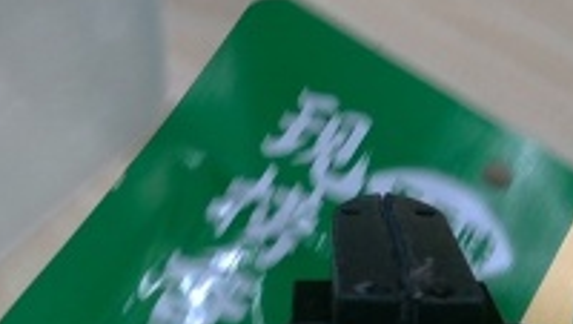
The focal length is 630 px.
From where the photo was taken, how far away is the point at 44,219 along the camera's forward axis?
167mm

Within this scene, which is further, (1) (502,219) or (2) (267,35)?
(2) (267,35)

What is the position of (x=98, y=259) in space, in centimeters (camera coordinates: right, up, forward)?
(-4.8, -2.5, 16.2)

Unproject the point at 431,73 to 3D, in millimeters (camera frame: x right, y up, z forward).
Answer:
(45, 28, 194)

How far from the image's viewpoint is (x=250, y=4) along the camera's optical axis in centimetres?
20.8

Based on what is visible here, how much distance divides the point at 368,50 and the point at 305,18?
24 mm

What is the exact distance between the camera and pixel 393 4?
0.686 ft

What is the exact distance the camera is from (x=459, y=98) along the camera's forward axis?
18.8 cm

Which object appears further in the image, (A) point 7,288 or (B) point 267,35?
(B) point 267,35

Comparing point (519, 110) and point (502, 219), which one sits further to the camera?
point (519, 110)

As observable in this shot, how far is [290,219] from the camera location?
6.58 inches

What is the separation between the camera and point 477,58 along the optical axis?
0.646 ft

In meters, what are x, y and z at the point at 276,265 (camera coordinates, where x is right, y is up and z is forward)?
(-0.002, -0.027, 0.161)

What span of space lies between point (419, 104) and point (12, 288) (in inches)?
4.81

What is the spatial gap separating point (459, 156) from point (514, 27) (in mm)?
57

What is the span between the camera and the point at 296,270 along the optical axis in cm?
16.0

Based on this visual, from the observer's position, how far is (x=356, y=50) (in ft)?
0.648

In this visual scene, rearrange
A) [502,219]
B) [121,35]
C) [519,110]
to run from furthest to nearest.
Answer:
[519,110], [502,219], [121,35]

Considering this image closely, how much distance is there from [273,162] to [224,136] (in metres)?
0.017

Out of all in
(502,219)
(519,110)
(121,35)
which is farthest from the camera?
(519,110)

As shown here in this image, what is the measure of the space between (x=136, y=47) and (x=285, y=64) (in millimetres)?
55

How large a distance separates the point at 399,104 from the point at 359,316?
0.389ft

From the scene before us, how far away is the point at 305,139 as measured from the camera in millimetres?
180
